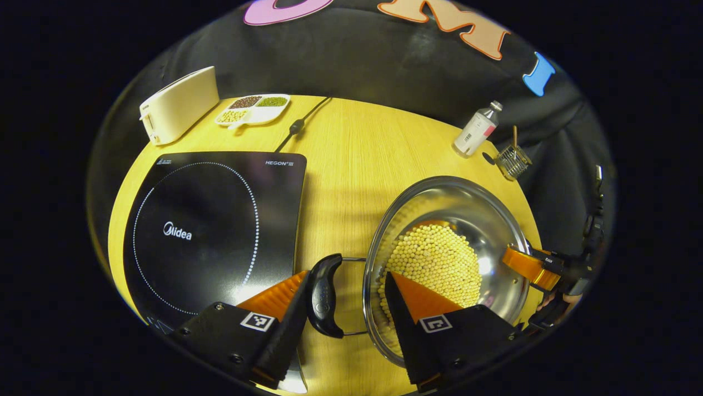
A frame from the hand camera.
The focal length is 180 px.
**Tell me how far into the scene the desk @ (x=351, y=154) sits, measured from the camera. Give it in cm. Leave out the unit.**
28.3

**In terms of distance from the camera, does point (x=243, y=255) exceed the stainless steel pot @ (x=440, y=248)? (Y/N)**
N.

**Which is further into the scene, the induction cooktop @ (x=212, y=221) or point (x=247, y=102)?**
point (x=247, y=102)

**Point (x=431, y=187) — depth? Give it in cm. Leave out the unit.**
18.1

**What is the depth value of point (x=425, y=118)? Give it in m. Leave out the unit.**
0.429

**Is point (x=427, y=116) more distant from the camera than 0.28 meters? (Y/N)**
Y.

